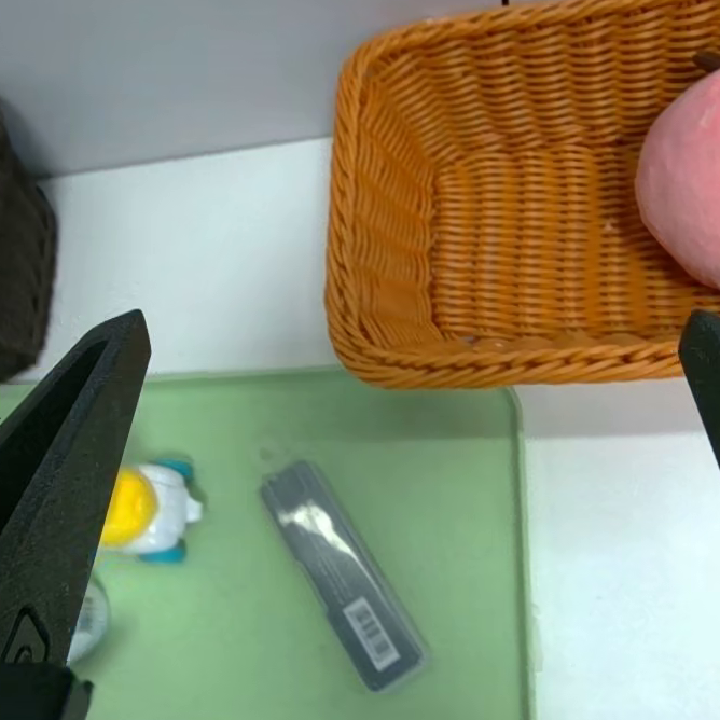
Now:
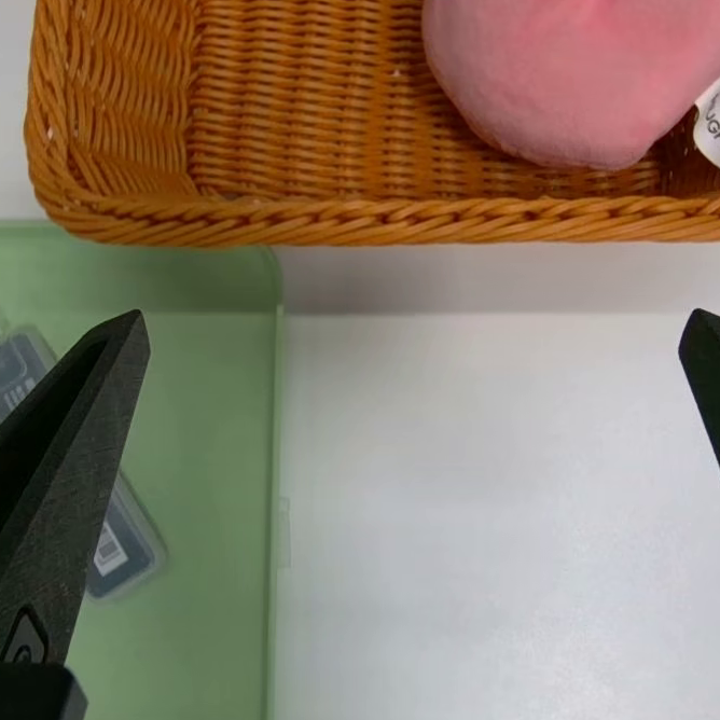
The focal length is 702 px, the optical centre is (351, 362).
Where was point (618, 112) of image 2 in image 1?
out of view
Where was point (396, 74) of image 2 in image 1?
[607, 228]
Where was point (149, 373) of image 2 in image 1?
[406, 492]
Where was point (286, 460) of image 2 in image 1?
[532, 570]
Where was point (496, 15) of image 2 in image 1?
[710, 183]
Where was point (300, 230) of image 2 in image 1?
[554, 371]
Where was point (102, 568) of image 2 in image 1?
[379, 664]
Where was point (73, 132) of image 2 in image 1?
[361, 301]
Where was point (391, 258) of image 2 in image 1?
[615, 384]
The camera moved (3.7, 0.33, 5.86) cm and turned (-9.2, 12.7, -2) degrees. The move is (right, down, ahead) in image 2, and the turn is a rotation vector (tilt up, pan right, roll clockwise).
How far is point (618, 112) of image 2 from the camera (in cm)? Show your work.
Same point in image 1: out of view, so can't triangulate
Depth ~ 25.1 cm
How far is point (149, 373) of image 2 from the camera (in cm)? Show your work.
Same point in image 1: (406, 492)
Lens distortion: small
With the camera's turn undone = (406, 492) rotated by (9.2, -12.7, 2) degrees = (247, 377)
Disparity in x = 247 - 149 = 98 px
Pixels from centre = 247 - 351 = -104 px
Depth = (focal length * move right - pixels from centre * move ahead) / disparity = (702 * 3.7 - (-104) * 5.86) / 98 = (2597.4 - (-609.44)) / 98 = 3206.84 / 98 = 32.7 cm
